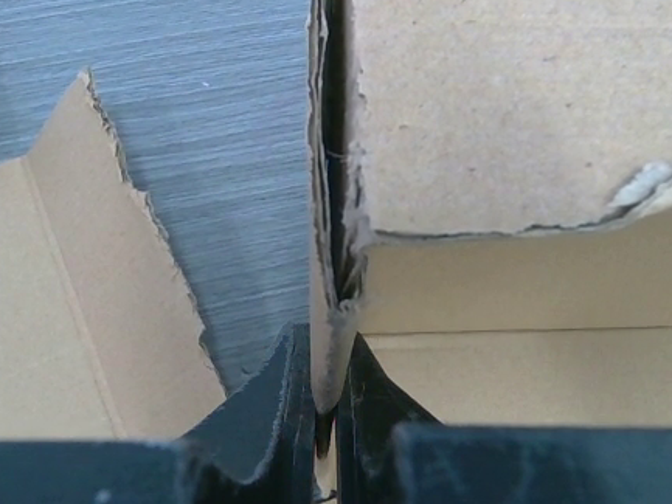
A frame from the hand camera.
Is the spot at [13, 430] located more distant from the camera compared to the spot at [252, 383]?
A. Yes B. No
A
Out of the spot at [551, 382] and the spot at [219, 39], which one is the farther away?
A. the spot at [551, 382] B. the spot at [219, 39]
B
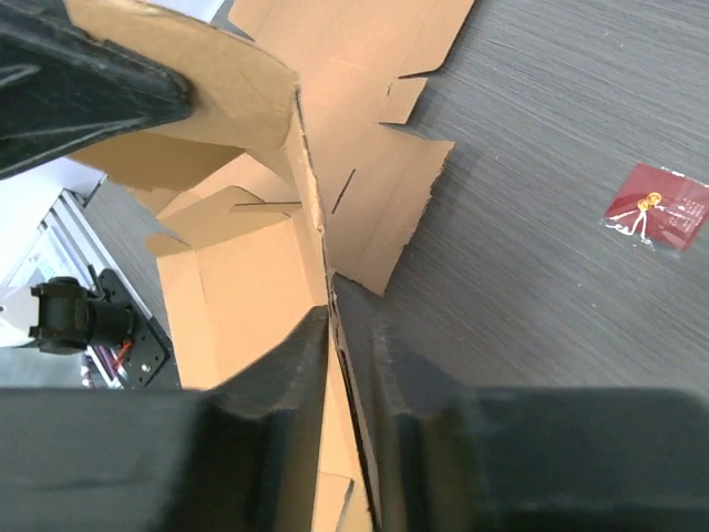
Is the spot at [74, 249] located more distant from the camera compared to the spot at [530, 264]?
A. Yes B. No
A
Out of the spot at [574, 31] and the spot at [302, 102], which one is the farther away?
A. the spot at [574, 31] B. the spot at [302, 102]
B
